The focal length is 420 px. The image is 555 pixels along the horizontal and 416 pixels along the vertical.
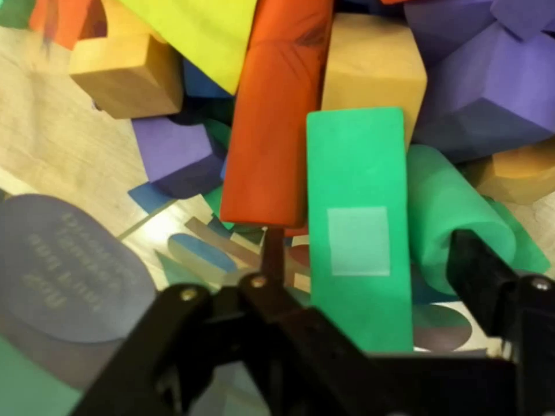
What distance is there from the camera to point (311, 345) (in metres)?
0.09

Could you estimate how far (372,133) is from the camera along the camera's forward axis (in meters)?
0.16

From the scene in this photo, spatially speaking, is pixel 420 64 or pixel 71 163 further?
pixel 71 163

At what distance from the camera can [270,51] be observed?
17.5 centimetres

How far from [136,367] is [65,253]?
3.20 inches

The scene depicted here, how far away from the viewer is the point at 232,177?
0.583 ft

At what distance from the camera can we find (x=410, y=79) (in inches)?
6.16

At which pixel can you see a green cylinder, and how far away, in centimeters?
(454,203), 16.1 centimeters

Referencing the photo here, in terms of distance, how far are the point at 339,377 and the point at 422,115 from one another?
0.16 m

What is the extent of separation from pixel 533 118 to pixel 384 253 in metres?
0.08

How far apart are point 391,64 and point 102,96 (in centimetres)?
13.4

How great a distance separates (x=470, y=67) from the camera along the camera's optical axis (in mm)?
181

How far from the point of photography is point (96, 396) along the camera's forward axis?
0.08 metres

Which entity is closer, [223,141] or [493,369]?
[493,369]

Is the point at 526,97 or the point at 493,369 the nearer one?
the point at 493,369

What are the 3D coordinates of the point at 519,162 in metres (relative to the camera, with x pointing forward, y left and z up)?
(0.212, -0.124, 0.024)

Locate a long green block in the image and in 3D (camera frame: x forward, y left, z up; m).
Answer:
(358, 168), at (0.157, -0.030, 0.015)

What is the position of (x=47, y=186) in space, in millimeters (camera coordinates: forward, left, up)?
(398, 211, 19)

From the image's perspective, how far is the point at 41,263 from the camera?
0.14m
